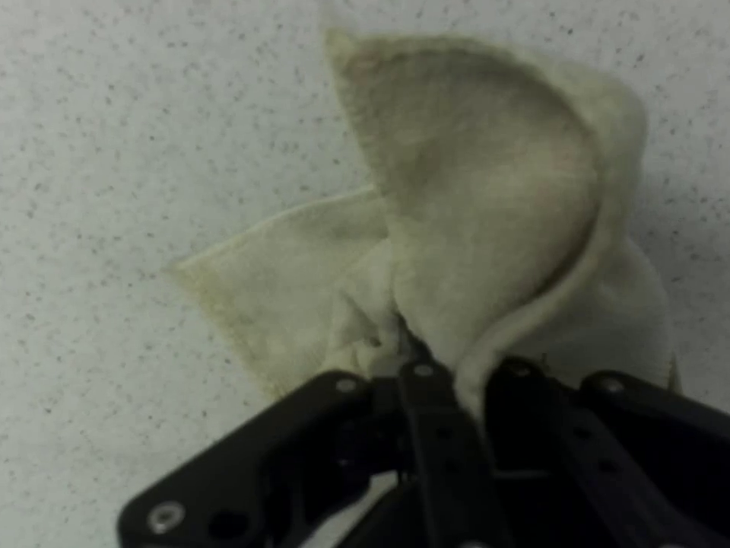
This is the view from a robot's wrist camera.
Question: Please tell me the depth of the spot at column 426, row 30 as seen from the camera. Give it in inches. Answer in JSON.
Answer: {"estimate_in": 5.9}

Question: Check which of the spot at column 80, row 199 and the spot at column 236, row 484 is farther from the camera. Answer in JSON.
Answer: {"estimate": "spot at column 80, row 199"}

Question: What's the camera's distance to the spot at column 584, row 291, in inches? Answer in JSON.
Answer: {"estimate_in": 5.6}

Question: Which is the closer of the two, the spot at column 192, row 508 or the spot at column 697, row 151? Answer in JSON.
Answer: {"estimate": "spot at column 192, row 508"}

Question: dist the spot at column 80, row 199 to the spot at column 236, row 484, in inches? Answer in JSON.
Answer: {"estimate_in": 4.5}

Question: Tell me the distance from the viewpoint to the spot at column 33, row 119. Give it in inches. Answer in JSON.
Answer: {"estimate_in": 6.1}

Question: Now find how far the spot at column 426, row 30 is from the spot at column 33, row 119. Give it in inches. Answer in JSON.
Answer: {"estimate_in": 4.4}

